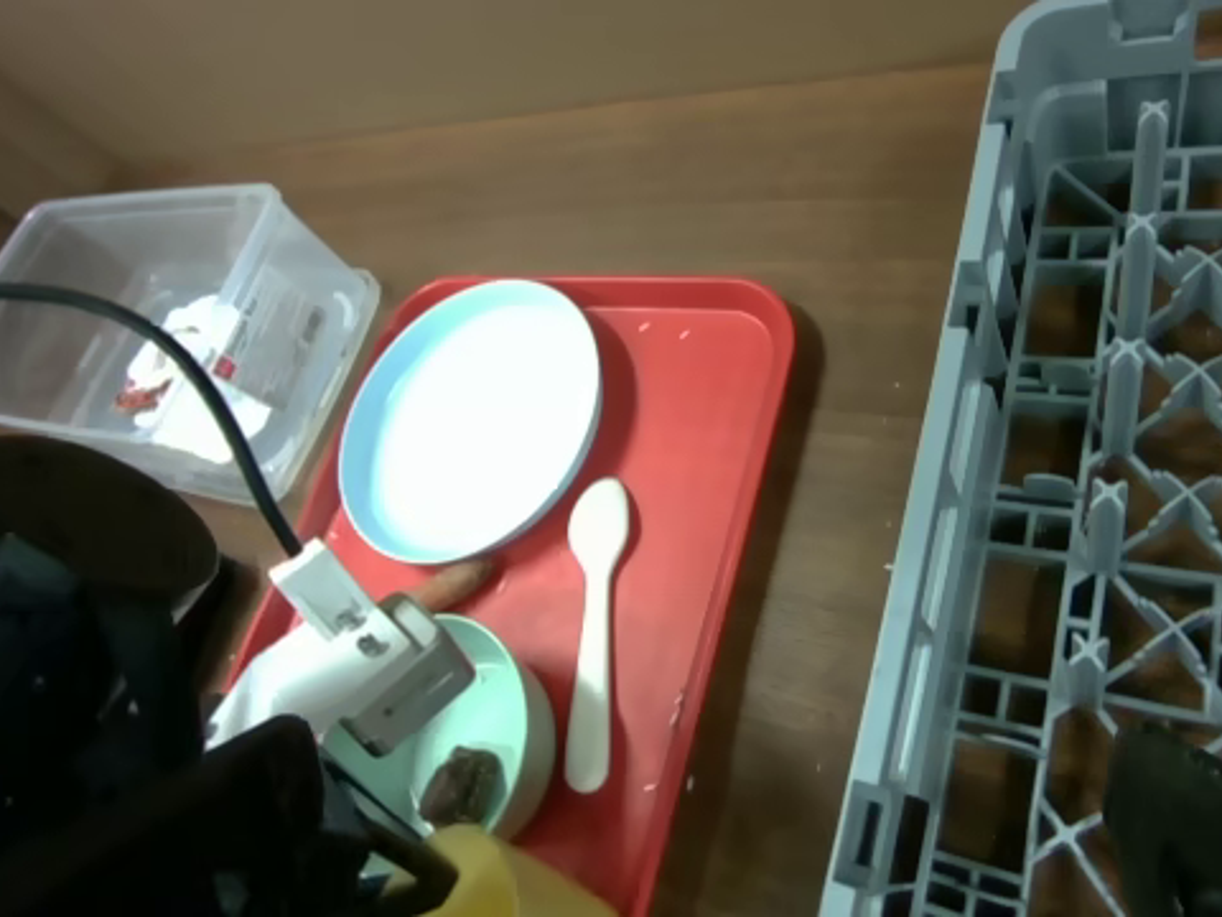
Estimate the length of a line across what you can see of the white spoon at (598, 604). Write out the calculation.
Actual span ≈ 15.6 cm
Opposite edges: (596, 791), (600, 480)
Apparent span = √((600 - 596)² + (791 - 480)²) = 311 px
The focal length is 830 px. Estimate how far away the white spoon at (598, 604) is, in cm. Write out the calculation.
Distance from the camera = focal length · actual span / apparent span = 830 · 15.6 / 311 = 41.6 cm
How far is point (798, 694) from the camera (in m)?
0.370
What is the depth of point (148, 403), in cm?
63.0
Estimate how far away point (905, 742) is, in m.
0.267
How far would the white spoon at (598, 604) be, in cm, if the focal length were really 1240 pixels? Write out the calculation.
Distance from the camera = focal length · actual span / apparent span = 1240 · 15.6 / 311 = 62.2 cm
